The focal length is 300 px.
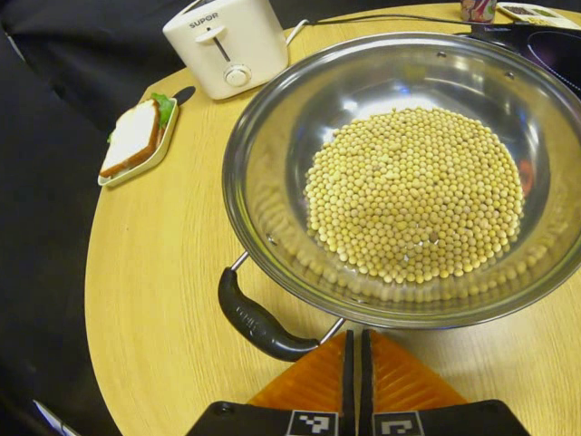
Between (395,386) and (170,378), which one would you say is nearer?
(395,386)

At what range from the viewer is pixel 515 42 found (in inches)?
7.54

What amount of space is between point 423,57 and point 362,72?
0.06 m

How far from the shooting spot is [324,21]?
0.44 metres

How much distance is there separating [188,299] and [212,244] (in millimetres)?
63

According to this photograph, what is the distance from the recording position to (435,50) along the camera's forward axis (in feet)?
0.62

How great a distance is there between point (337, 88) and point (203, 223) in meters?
0.19

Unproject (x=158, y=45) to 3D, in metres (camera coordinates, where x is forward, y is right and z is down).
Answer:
(0.493, -0.329, -0.417)

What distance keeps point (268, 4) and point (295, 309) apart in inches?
17.63

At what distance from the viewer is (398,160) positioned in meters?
0.22

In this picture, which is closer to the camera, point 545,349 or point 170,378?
point 545,349

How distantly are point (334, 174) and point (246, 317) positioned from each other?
0.485 feet

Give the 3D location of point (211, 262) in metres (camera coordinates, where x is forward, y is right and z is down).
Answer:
(0.256, -0.073, 0.045)

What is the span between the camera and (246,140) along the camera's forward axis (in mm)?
214

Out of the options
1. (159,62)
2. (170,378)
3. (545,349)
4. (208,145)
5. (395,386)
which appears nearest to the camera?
(395,386)

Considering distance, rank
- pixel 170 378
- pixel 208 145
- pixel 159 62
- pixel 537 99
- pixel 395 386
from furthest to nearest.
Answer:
1. pixel 159 62
2. pixel 208 145
3. pixel 170 378
4. pixel 537 99
5. pixel 395 386

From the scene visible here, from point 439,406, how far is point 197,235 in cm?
25.6

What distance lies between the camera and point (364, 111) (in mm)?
253

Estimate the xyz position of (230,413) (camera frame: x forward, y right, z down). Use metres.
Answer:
(0.070, -0.024, 0.067)

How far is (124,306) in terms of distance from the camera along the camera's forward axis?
0.27 metres

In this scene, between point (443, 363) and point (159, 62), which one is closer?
point (443, 363)

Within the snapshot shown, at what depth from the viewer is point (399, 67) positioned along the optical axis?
0.22 meters

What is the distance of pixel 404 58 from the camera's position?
0.685 ft
